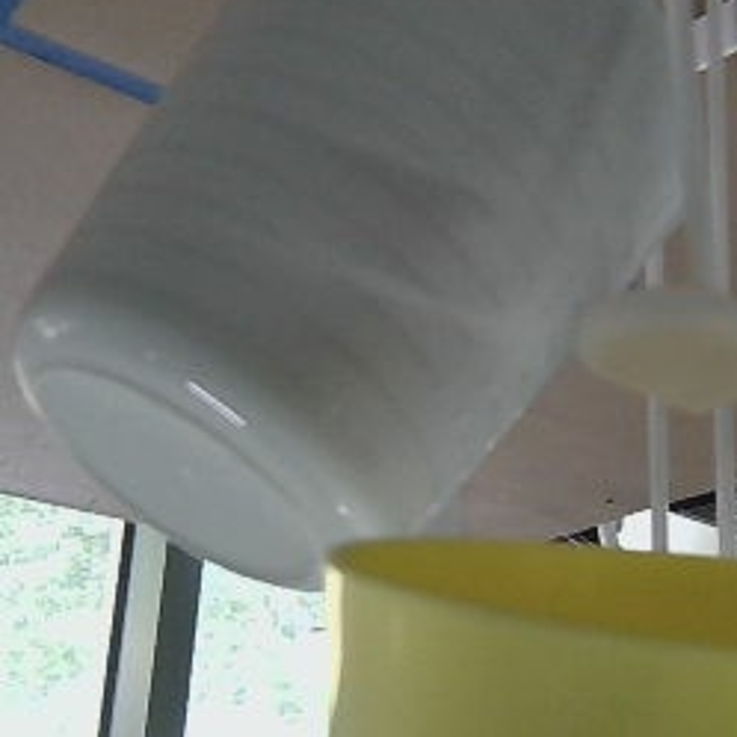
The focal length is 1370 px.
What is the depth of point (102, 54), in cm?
35.3
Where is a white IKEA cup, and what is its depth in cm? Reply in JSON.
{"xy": [338, 258], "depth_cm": 16.0}
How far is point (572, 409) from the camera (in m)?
0.581
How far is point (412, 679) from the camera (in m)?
0.109
